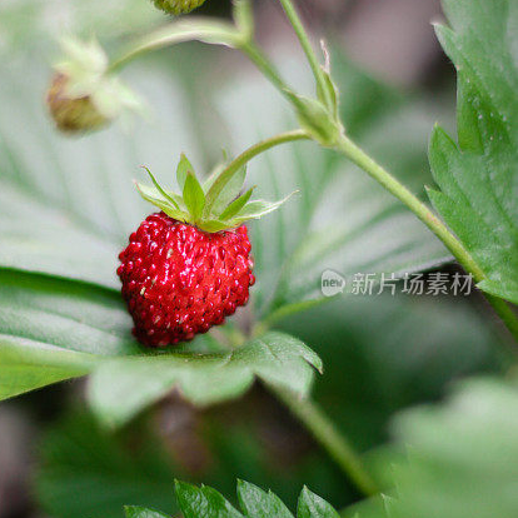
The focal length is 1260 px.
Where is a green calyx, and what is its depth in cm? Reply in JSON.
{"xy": [208, 198], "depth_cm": 11.2}
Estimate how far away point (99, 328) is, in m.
0.119
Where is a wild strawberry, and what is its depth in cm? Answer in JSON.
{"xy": [190, 257], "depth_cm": 11.2}
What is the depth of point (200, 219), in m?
0.113
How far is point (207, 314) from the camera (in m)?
0.114
